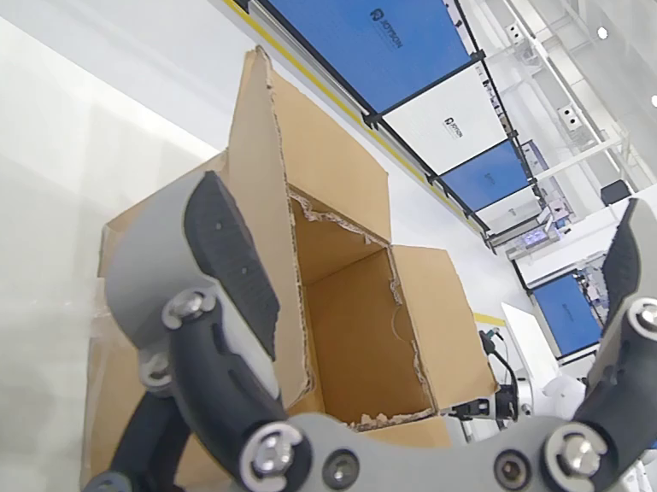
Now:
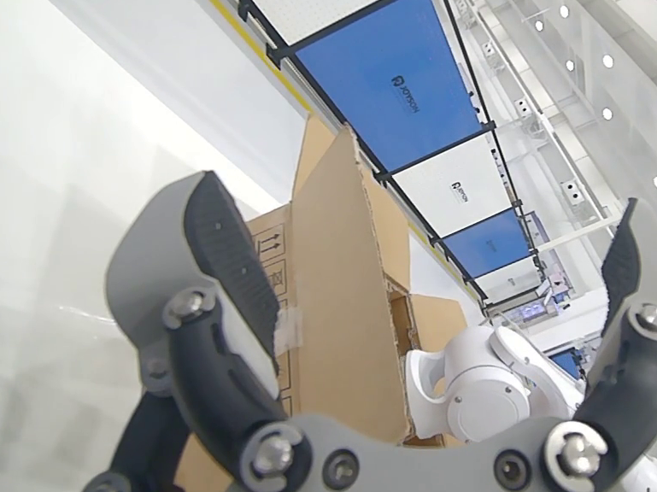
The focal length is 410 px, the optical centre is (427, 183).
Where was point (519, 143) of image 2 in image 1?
[512, 71]
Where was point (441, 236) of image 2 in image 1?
[438, 173]
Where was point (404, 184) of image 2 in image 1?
[396, 124]
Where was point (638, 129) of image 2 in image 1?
[635, 47]
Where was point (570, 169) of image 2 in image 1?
[566, 94]
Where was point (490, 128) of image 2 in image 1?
[480, 58]
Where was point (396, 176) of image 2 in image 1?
[387, 116]
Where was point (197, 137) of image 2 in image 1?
[127, 99]
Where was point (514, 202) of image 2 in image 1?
[510, 133]
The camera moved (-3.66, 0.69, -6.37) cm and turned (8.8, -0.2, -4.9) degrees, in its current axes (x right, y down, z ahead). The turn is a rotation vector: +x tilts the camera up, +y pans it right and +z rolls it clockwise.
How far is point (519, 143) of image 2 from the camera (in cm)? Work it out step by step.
In image 1: (512, 71)
Lens distortion: small
With the camera's turn undone = (512, 71) rotated by (-8.8, 0.2, 4.9) degrees = (517, 144)
Parallax in x = 517 − 519 = -2 px, too small to triangulate
Depth ≈ 1005.0 cm
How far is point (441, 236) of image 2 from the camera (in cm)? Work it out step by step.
In image 1: (438, 173)
Lens distortion: small
With the camera's turn undone = (438, 173) rotated by (-8.8, 0.2, 4.9) degrees = (438, 237)
Parallax in x = 438 − 441 = -3 px, too small to triangulate
Depth ≈ 456.9 cm
